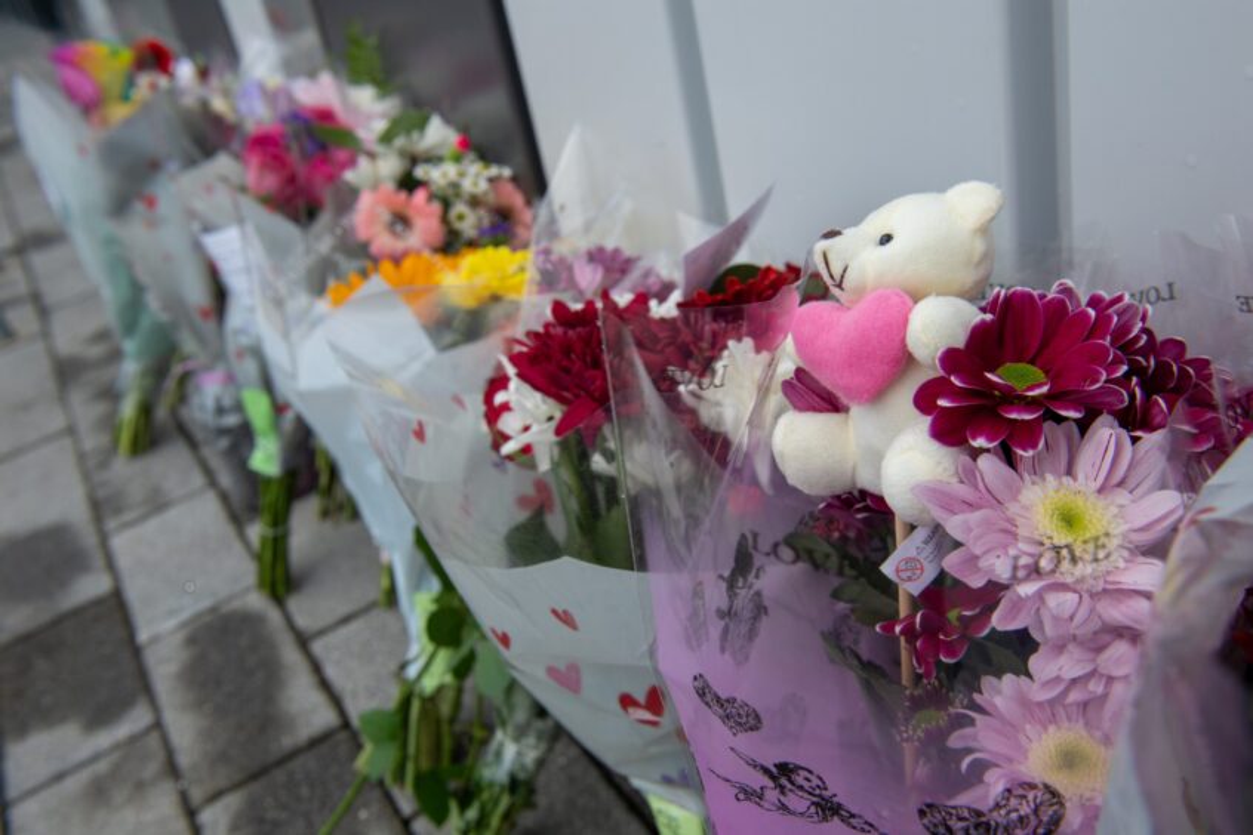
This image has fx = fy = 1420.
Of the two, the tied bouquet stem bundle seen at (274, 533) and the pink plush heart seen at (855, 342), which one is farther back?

The tied bouquet stem bundle is farther.

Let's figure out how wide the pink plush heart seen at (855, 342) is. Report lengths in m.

Close to 0.044 m.

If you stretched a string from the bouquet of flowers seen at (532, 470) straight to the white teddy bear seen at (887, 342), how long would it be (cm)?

Approximately 26.2 cm.

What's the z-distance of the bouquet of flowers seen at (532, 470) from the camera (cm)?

76.3 cm or so.

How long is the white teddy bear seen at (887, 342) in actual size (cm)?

Roughly 12.8 cm at its longest.

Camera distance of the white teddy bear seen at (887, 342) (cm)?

55.9 cm.

